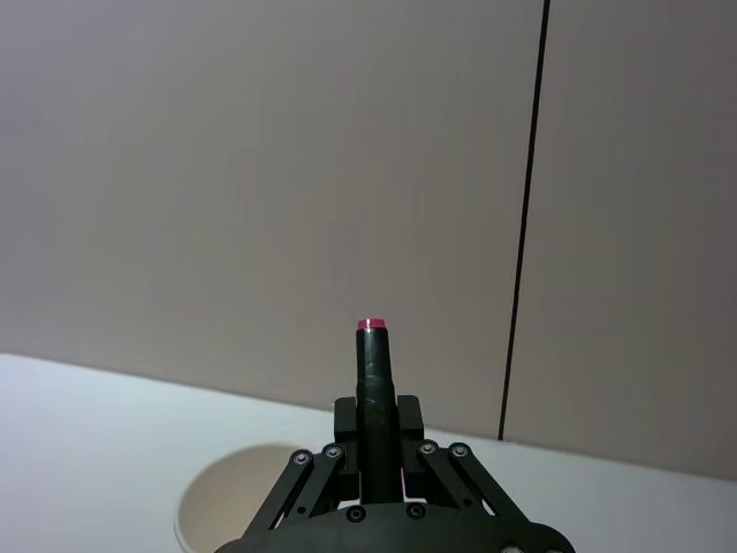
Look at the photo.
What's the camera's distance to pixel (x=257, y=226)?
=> 0.456 m
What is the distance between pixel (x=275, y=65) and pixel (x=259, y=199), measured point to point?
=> 0.123 m
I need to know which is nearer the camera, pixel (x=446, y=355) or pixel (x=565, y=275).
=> pixel (x=565, y=275)
